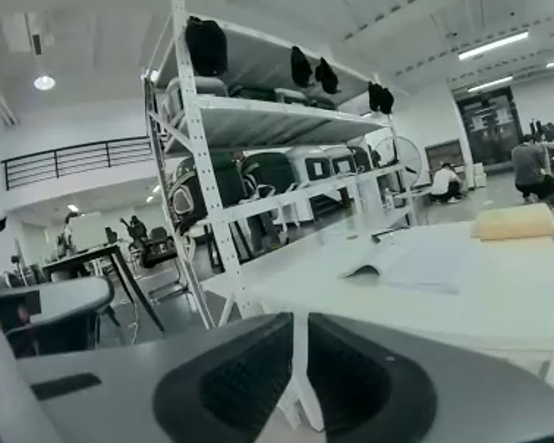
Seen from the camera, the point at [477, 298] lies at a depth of 0.291 meters.
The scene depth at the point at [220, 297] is 1.012 meters.
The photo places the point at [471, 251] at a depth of 0.439 meters.
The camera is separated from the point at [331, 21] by 1.924 meters.
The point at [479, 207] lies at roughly 2.688 meters from the camera.
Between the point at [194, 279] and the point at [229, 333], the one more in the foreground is the point at [229, 333].
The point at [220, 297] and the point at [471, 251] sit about 0.983 meters from each other.
